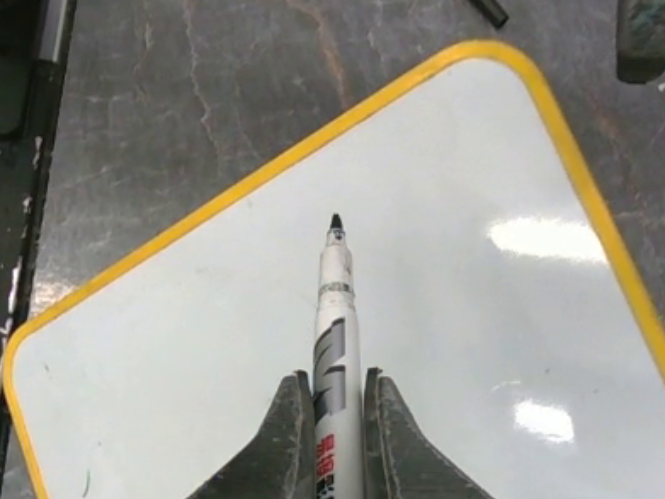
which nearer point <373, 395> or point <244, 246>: point <373, 395>
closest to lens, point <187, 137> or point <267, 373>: point <267, 373>
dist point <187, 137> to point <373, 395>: 33 centimetres
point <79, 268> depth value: 40 centimetres
